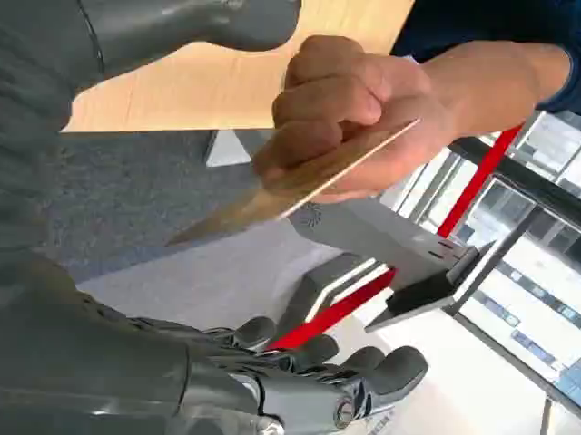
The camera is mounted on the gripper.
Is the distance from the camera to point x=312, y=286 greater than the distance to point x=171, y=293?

yes

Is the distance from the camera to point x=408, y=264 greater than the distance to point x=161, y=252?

no

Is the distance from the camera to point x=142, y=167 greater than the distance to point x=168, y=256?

no

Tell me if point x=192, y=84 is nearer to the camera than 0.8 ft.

no

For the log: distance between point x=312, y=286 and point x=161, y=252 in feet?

5.1

